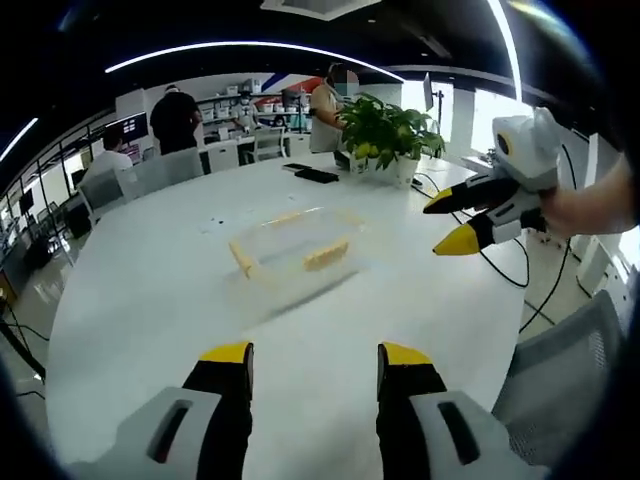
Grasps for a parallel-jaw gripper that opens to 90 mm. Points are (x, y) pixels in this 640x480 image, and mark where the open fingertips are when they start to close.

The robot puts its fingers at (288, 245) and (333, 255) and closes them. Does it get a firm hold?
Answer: No

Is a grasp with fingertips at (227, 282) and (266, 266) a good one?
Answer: Yes

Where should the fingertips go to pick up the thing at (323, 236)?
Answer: [[225, 276], [264, 263]]

